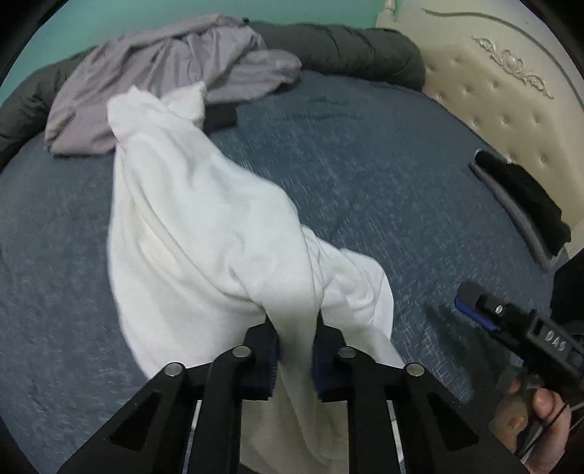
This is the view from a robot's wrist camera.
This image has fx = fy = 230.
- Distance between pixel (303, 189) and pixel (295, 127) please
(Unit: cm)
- 16.3cm
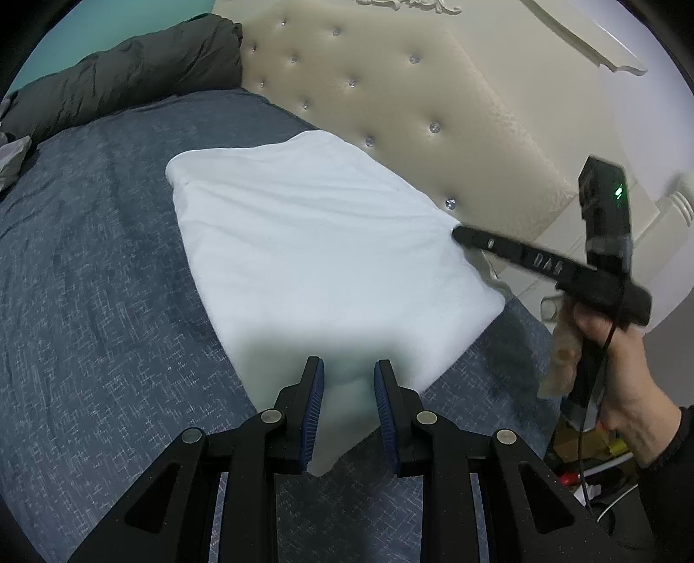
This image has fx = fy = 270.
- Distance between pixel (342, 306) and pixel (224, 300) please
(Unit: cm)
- 6.8cm
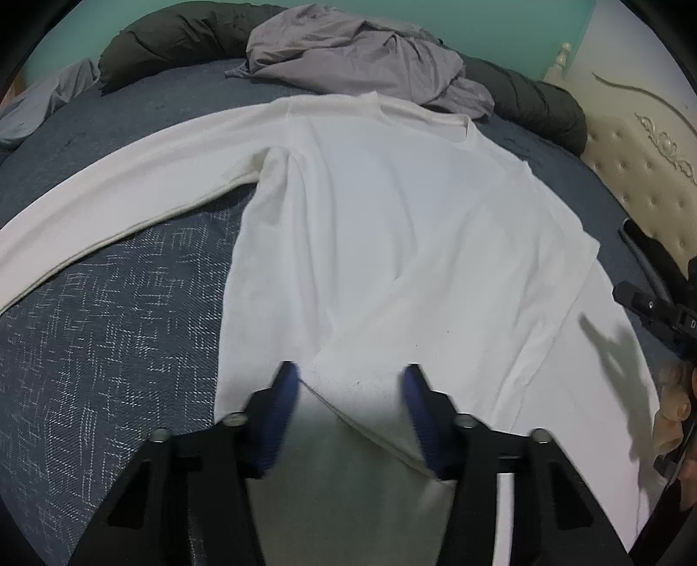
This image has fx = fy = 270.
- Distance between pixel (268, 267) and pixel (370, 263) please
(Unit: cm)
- 5.7cm
